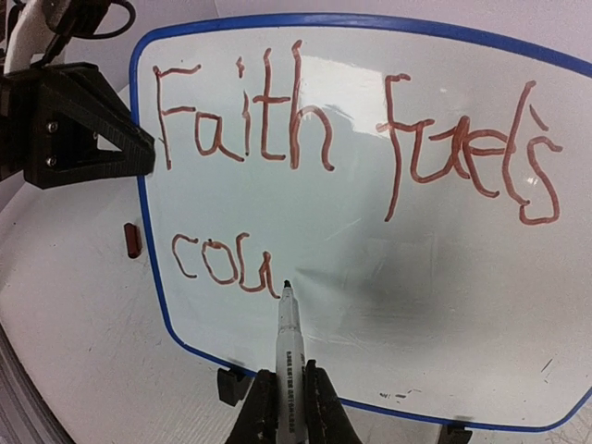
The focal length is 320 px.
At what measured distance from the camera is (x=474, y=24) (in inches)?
15.71

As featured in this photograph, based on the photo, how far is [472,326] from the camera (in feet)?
0.427

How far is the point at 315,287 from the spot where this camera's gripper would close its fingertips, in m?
0.063

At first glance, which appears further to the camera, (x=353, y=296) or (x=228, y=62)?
(x=353, y=296)

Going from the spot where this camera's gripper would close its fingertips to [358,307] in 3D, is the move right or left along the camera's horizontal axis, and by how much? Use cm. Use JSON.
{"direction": "right", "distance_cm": 3.1}

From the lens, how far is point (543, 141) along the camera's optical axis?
0.090m

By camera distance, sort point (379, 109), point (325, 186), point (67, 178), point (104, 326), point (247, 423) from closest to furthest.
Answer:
point (247, 423)
point (379, 109)
point (325, 186)
point (67, 178)
point (104, 326)

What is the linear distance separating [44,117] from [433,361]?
0.245 metres

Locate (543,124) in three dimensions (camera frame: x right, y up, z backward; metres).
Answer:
(0.094, 0.036, -0.087)

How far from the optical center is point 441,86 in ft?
0.321

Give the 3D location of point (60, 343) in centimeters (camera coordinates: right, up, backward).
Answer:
(-23.7, -12.5, -25.6)

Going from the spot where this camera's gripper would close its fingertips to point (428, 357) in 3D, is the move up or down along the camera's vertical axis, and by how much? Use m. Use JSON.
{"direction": "down", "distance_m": 0.019}

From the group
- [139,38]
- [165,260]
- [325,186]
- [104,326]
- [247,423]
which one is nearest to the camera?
[247,423]

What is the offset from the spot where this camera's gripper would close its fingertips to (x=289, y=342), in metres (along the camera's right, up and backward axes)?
(-0.002, 0.010, -0.011)

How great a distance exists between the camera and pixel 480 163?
0.103 m

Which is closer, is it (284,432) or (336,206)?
(284,432)

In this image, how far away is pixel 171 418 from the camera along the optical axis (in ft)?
0.686

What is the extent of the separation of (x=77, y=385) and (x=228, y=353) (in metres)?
0.176

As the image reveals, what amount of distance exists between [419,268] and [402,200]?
0.032 meters

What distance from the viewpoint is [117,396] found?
22.2 cm

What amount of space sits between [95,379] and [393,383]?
0.830ft

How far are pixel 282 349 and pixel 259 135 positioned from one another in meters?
0.085

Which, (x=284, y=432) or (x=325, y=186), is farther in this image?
(x=325, y=186)

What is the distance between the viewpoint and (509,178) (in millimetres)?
101

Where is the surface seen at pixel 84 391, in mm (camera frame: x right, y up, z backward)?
(-189, -157, -225)

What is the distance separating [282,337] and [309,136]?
77mm

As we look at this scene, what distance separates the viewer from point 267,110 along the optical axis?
125mm
